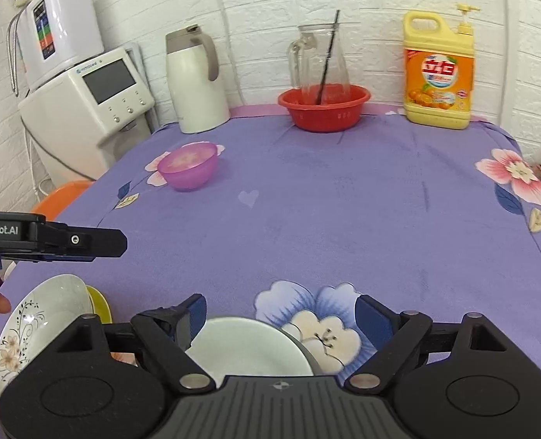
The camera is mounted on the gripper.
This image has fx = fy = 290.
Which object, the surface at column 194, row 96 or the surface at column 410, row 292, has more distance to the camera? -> surface at column 194, row 96
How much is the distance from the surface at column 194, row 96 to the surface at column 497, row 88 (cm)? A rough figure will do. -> 71
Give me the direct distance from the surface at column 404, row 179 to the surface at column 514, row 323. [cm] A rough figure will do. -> 24
